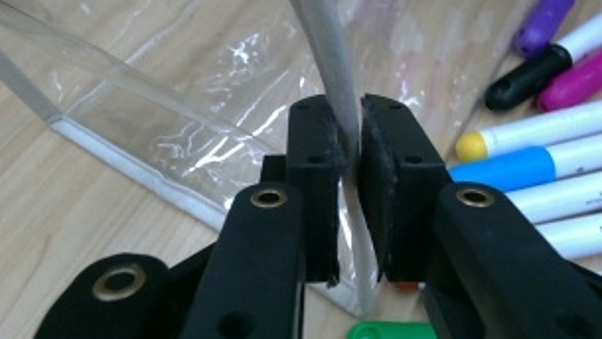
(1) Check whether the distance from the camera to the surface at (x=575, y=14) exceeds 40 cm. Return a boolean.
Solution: false
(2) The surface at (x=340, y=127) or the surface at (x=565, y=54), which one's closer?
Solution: surface at (x=340, y=127)
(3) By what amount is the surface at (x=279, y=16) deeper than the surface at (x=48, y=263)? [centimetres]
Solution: 6.3
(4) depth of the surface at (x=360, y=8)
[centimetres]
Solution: 25.9
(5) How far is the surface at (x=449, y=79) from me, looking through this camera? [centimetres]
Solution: 22.1
